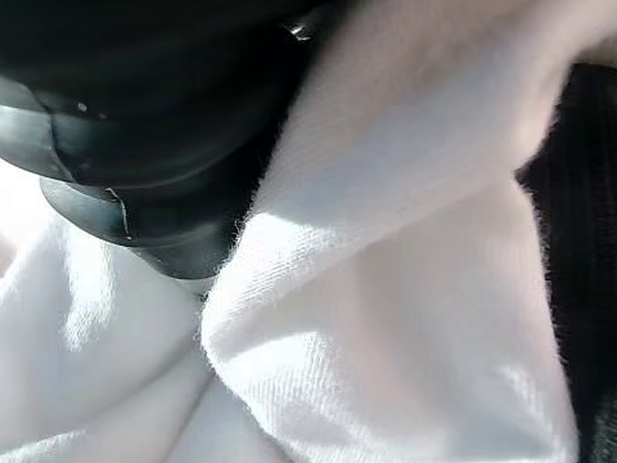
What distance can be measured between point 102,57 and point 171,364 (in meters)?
0.049

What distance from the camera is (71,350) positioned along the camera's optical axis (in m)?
0.072

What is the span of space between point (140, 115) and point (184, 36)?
15 mm

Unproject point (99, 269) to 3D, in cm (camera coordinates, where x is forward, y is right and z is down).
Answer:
(7.6, -3.8, 0.7)

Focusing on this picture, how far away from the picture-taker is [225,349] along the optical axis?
0.061 meters

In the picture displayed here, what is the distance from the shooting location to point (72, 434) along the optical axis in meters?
0.068

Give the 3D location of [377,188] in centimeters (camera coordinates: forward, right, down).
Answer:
(5.7, 1.0, -0.6)

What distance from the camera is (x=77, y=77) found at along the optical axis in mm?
63

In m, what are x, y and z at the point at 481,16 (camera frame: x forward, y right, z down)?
(0.069, 0.028, -0.035)

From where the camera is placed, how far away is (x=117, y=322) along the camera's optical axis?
7.2cm

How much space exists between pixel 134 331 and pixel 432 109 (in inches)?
2.37

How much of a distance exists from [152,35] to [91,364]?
5.3 centimetres

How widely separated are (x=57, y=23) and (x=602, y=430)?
93 millimetres

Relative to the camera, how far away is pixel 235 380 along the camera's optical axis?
0.062 m

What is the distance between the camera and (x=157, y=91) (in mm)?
68

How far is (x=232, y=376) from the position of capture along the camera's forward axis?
0.062m

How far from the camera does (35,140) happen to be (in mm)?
73
